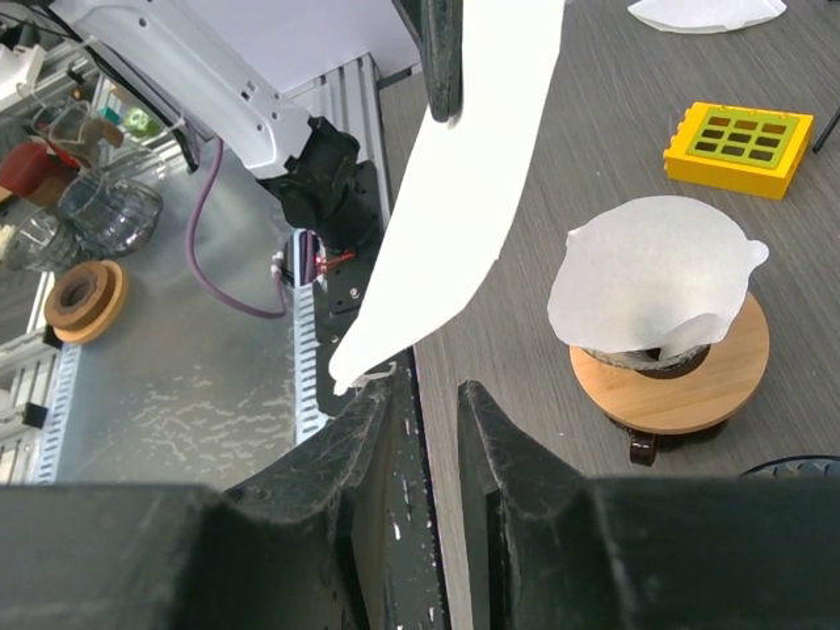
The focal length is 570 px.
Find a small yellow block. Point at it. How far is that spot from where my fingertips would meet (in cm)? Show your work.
Where the fingertips would meet: pixel (425, 391), depth ≈ 14.9 cm
Small yellow block: pixel (735, 151), depth ≈ 47.1 cm
Forward = object depth - fingertip depth = 47.1 - 14.9 = 32.2 cm
Right of the fingertips ≈ 25.3 cm
Down from the fingertips ≈ -16.1 cm
Straight-line distance = sqrt(forward^2 + right^2 + down^2) = sqrt(32.2^2 + 25.3^2 + (-16.1)^2) = 44.0 cm
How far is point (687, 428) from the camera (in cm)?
33.5
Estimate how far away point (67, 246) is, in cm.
77.3
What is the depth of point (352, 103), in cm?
75.7
